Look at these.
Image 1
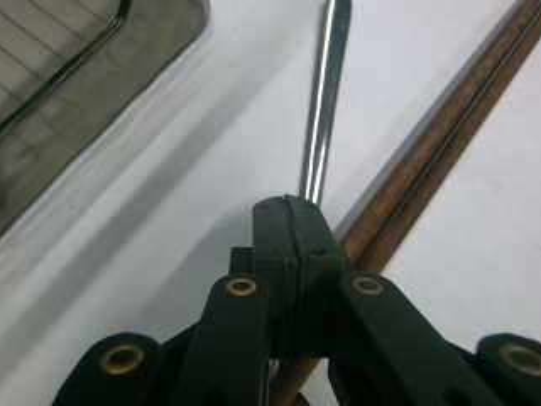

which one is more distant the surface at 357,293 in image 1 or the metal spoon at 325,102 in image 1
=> My answer is the metal spoon at 325,102 in image 1.
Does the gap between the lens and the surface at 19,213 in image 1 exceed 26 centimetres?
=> no
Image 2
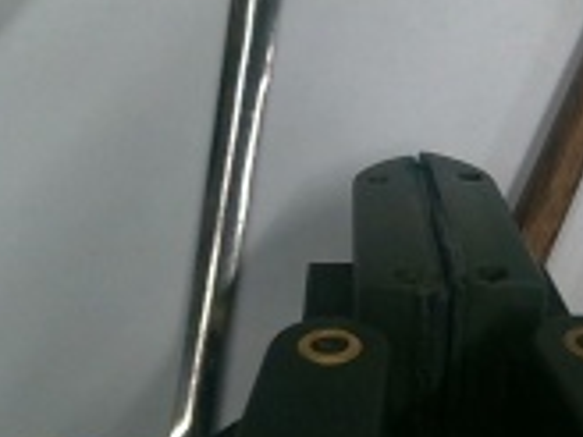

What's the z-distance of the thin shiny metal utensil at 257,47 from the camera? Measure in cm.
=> Its depth is about 12.0 centimetres.
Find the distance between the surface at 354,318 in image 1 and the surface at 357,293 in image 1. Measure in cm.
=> Close to 0.7 centimetres.
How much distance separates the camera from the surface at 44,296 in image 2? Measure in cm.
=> I'd estimate 11.4 centimetres.
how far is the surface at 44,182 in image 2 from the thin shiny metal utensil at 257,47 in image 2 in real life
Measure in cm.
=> It comes to 3.8 centimetres.
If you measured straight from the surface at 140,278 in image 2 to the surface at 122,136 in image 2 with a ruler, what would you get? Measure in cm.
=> They're about 2.2 centimetres apart.
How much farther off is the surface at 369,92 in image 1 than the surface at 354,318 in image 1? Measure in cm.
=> 6.9 centimetres behind.
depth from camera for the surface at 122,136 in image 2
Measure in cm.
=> Its depth is about 11.8 centimetres.
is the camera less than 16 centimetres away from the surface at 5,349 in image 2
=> yes
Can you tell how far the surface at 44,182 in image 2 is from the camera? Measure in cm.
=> The surface at 44,182 in image 2 sits about 11.8 centimetres away.
